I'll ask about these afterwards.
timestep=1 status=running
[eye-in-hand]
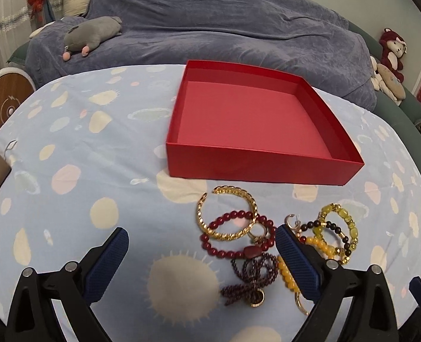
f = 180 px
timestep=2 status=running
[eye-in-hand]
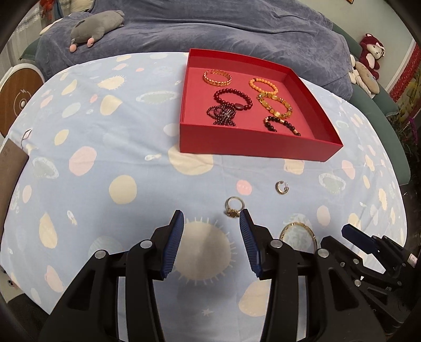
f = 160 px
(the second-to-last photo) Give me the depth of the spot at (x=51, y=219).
13.9 centimetres
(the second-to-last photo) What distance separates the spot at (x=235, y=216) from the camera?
17.1 centimetres
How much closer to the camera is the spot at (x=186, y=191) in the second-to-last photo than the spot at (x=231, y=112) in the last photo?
4.6 centimetres
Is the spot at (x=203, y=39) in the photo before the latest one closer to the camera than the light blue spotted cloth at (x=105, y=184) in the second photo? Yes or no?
No
